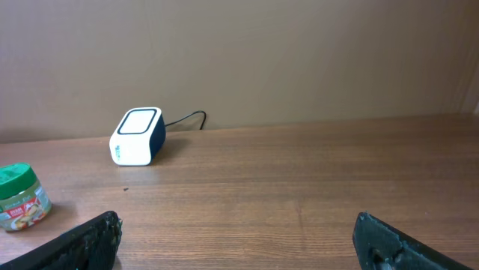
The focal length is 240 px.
For the fingers to line up with the jar, the hand should shift 31.5 cm left.
The approach-axis offset between the TCP and the jar is 20.7 cm.
